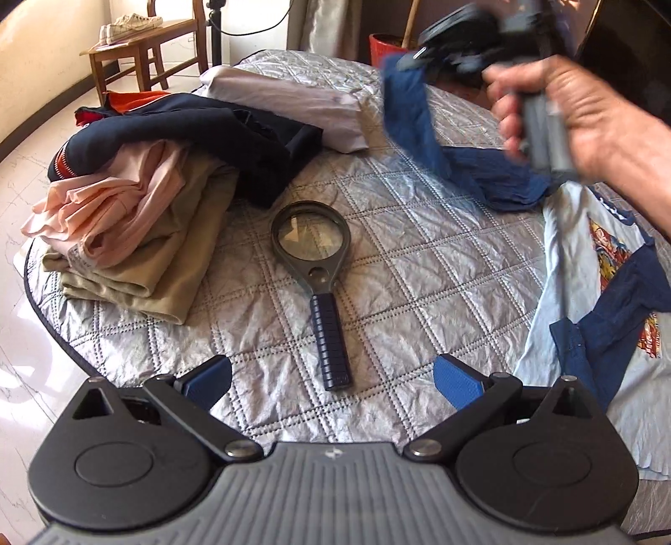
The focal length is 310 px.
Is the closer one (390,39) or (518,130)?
(518,130)

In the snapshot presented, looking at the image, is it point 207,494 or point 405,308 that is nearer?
point 207,494

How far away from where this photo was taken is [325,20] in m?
0.785

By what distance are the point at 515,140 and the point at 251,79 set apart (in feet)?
0.889

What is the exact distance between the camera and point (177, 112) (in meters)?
0.177

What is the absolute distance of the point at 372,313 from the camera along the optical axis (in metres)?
0.219

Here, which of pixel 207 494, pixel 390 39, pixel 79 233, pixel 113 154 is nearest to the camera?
pixel 207 494

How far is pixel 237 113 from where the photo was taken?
0.203m

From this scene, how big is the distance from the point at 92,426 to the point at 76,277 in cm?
18.1

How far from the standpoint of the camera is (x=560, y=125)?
14.6 centimetres

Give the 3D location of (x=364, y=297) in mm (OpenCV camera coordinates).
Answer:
(24, 10, 225)

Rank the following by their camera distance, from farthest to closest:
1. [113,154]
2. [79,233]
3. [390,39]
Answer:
[390,39] → [113,154] → [79,233]

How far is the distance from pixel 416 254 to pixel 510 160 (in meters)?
0.269

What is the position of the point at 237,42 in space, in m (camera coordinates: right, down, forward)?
(-0.361, -0.924, 0.884)

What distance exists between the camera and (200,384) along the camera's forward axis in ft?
0.327

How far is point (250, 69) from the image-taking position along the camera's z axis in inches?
17.41

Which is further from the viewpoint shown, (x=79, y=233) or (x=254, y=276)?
(x=254, y=276)

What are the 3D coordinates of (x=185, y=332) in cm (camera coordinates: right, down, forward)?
(-9.8, 3.4, 19.2)

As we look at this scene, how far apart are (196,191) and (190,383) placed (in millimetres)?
167

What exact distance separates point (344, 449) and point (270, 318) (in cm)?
15.3

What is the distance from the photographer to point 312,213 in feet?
0.847

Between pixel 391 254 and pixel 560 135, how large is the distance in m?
0.165

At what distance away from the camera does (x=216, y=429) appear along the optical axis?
2.62 inches
